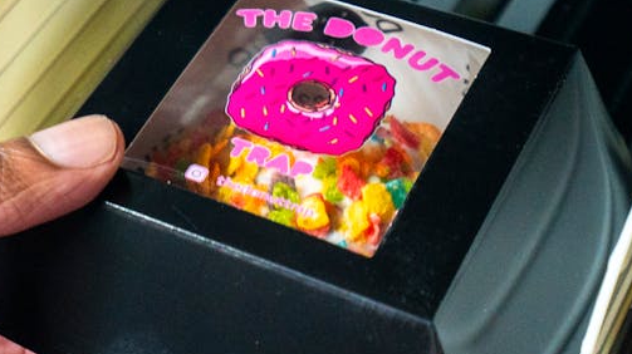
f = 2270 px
Q1. Give me the range from the camera to the product label sticker located at [308, 113]. Give it in cm.
A1. 50.8

